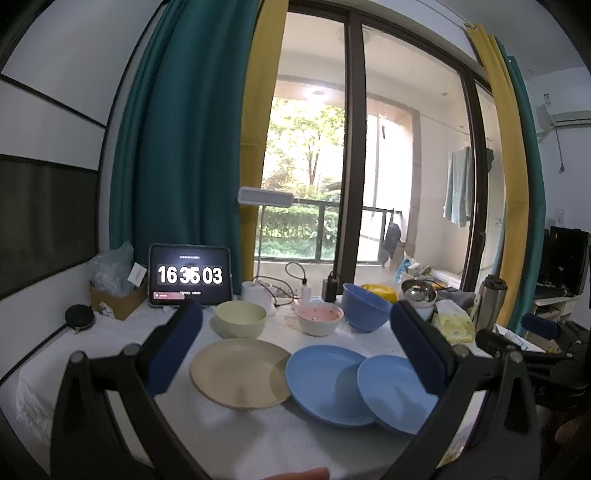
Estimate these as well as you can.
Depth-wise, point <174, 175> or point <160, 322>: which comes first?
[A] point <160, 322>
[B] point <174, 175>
A

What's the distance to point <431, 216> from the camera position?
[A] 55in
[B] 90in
B

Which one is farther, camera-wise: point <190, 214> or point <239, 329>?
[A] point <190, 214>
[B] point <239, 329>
A

